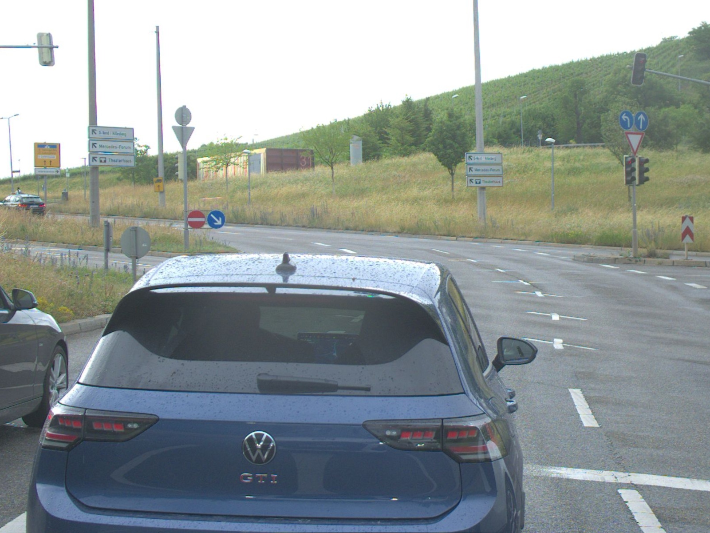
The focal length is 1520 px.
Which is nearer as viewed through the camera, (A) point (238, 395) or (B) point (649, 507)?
(A) point (238, 395)

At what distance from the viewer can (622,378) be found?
16735 millimetres

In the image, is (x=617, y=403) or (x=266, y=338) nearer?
(x=266, y=338)

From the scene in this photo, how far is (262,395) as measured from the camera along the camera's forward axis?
16.3 feet

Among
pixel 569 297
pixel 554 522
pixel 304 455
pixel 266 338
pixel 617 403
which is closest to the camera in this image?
pixel 304 455

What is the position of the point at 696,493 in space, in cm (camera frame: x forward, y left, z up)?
(949, -213, -140)

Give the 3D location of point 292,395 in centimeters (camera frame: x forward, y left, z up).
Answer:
(482, 20, -41)

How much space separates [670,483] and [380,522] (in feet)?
18.0

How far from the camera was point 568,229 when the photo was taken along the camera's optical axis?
60.7 metres

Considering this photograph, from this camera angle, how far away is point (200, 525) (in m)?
4.80

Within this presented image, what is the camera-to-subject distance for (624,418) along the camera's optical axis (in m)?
13.2

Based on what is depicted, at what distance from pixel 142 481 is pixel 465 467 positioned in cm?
103

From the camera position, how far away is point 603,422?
1303 cm

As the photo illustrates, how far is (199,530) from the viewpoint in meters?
4.82

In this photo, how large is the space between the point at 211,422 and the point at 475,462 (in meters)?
0.85

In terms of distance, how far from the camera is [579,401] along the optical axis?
14.5 metres

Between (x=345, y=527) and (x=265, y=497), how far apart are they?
27cm

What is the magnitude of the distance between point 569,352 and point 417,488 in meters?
14.7

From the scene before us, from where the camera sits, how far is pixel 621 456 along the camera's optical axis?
11159 millimetres

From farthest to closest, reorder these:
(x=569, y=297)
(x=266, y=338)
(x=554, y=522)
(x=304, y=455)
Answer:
(x=569, y=297) → (x=554, y=522) → (x=266, y=338) → (x=304, y=455)

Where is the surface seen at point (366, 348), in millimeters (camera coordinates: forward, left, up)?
(5069, -40, -272)

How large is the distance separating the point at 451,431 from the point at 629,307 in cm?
2305

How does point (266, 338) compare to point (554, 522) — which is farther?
point (554, 522)
